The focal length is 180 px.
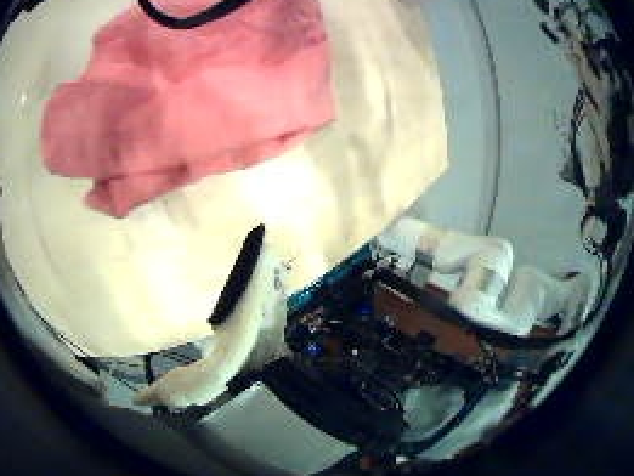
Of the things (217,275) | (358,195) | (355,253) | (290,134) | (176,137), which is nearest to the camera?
(176,137)

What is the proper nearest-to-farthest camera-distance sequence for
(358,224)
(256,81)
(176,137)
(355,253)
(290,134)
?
1. (176,137)
2. (256,81)
3. (290,134)
4. (358,224)
5. (355,253)

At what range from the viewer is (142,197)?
0.343ft

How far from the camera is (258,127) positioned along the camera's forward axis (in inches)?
5.41

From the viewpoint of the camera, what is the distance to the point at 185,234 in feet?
0.653

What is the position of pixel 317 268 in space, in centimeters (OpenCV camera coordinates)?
(0.0, 5.5, 34.6)

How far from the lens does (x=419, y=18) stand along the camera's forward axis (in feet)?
0.727

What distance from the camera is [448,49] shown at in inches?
17.51

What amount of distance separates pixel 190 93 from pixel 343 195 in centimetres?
26.3

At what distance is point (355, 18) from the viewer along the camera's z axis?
0.158 meters

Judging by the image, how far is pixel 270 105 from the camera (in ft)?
0.441

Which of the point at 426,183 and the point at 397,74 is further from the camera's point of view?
the point at 426,183

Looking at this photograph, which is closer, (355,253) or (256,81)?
(256,81)

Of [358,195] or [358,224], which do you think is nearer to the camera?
[358,195]

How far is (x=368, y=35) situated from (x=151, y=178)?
40.1cm

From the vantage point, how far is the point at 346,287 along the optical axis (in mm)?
516

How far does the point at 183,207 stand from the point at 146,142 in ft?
0.342

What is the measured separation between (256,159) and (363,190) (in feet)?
0.708

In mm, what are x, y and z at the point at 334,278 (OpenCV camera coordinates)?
(40, 98, 466)

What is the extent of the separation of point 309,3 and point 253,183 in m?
0.235

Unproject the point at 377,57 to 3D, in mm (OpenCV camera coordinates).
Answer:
(126, -320, 219)

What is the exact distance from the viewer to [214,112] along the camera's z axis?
0.112 meters

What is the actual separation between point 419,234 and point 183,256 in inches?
16.90
